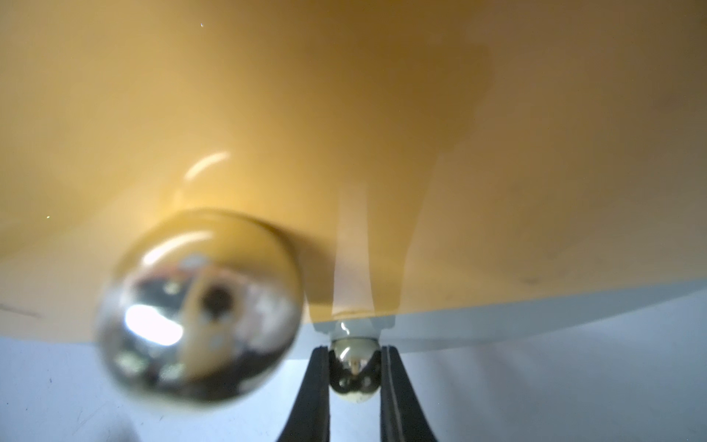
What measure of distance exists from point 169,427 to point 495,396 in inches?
7.62

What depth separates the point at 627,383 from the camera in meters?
0.12

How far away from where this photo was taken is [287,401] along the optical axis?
147 millimetres

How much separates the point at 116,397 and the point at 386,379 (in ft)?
0.69

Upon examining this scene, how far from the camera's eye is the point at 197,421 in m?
0.15

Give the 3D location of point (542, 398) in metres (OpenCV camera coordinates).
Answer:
(0.093, 0.083, 0.122)

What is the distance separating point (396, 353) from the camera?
0.09 m

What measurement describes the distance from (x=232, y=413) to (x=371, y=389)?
11.5 cm

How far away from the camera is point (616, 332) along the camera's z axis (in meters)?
0.13

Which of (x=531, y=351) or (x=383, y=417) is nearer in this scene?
(x=383, y=417)

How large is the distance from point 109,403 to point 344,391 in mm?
196

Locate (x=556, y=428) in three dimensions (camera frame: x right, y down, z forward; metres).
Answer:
(0.094, 0.091, 0.115)

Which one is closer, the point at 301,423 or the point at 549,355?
the point at 301,423

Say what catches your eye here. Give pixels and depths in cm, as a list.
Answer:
- small shiny brass knob (355, 377): 8.7 cm

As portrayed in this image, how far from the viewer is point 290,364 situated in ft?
0.51

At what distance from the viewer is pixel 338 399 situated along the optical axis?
0.14 m

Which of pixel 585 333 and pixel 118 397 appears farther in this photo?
pixel 118 397

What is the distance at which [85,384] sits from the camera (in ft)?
0.60
